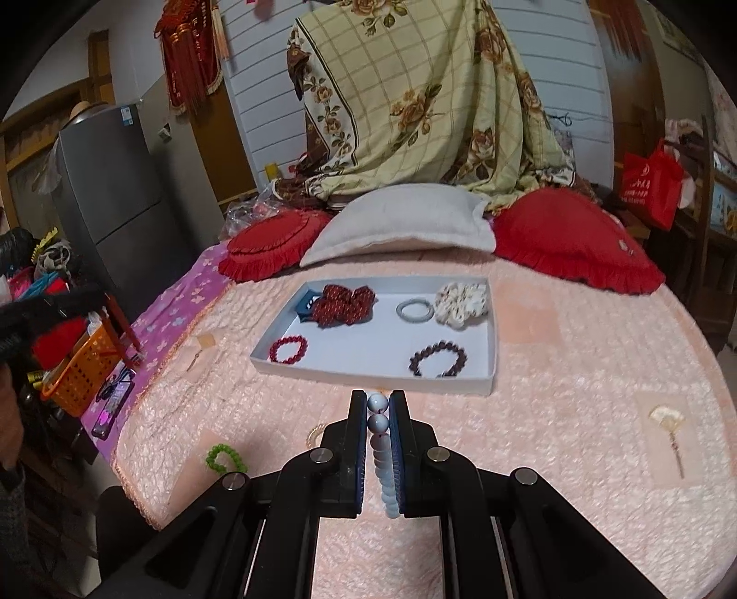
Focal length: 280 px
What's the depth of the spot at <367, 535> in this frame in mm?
Estimated at 210 mm.
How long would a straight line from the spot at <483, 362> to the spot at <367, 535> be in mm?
Somewhere around 242 mm.
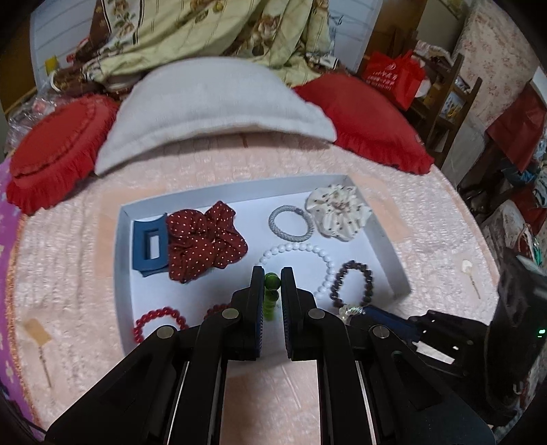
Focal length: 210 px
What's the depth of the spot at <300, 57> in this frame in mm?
Estimated at 708 mm.
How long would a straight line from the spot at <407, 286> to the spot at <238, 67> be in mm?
Somewhere around 454 mm.
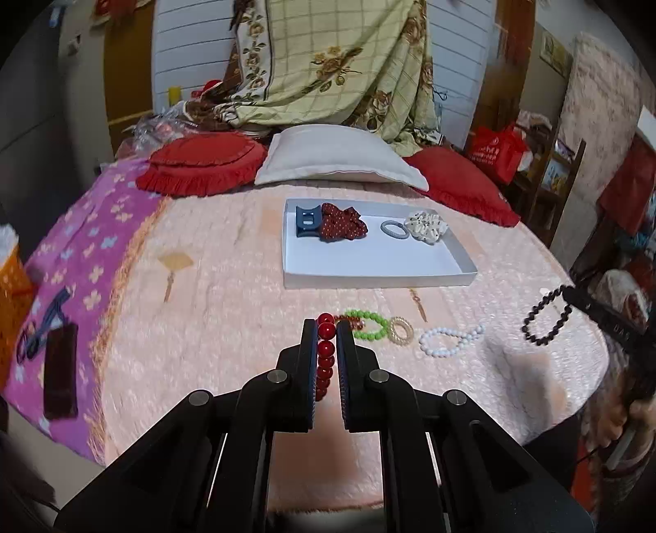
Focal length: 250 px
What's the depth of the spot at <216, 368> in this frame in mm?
Estimated at 257 mm.
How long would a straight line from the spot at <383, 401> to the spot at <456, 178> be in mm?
Somewhere around 738 mm.
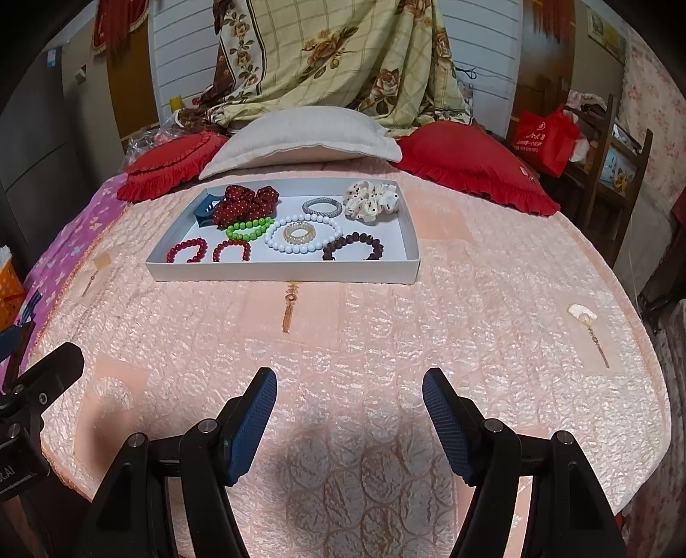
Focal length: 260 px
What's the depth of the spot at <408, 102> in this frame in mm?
Estimated at 774 mm.
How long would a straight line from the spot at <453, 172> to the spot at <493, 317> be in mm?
Somewhere around 349 mm.
